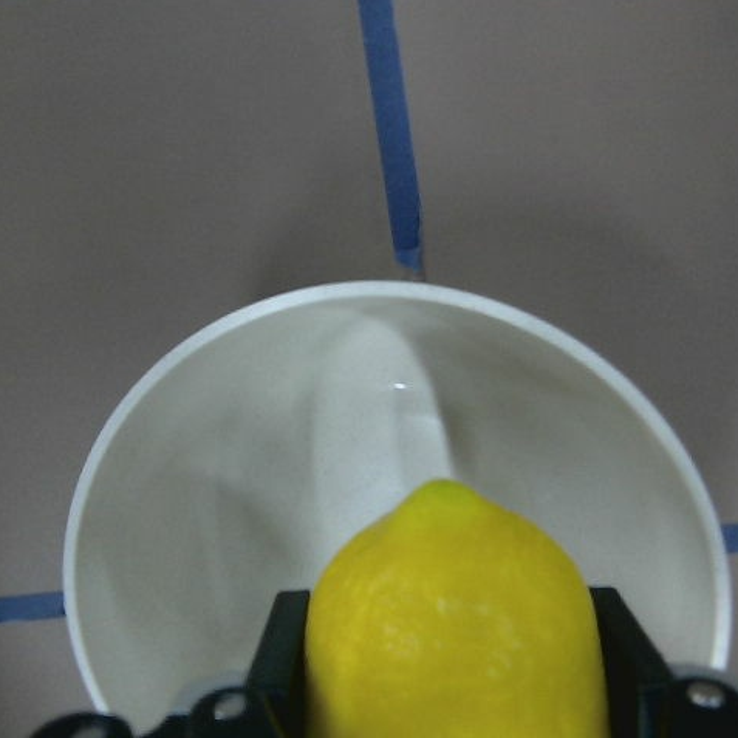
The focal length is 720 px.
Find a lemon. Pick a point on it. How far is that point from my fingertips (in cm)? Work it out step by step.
Where the fingertips would meet: pixel (444, 625), depth ≈ 16.0 cm
Lemon: pixel (452, 625), depth ≈ 12.3 cm
Ahead = object depth - fingertip depth = 12.3 - 16.0 = -3.7 cm
Right of the fingertips ≈ -0.1 cm
Down from the fingertips ≈ -1.4 cm
Straight-line distance = √(ahead² + right² + down²) = √((-3.7)² + (-0.1)² + (-1.4)²) = 4.0 cm
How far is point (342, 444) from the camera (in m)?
0.229
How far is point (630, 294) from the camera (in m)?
0.215
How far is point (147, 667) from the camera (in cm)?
19.1
